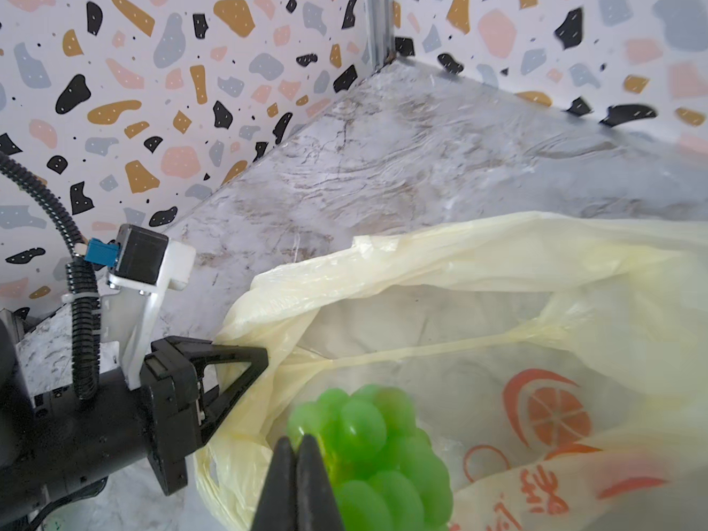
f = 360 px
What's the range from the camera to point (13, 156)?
about 36.1 cm
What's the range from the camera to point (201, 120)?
about 50.1 cm
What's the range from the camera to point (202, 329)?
about 39.2 cm
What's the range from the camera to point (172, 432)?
about 20.7 cm
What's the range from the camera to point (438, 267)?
about 26.6 cm
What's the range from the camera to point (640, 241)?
about 25.1 cm
